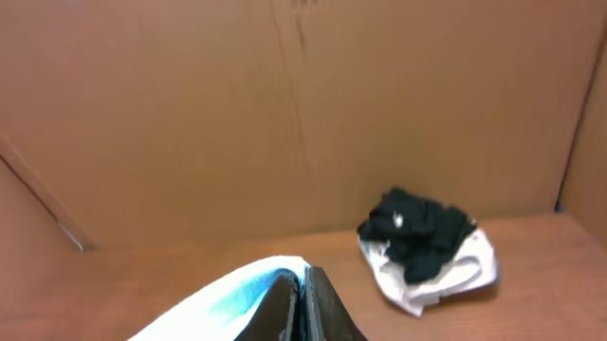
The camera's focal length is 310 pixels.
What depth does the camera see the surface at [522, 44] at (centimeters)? 63.9 cm
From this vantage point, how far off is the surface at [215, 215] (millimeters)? 961 mm
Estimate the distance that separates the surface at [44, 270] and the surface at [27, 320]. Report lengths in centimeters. 18.3 cm
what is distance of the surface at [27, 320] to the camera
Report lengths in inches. 34.4 in
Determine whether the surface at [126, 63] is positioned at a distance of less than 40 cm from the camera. nope
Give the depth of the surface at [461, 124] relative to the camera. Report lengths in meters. 0.743 m
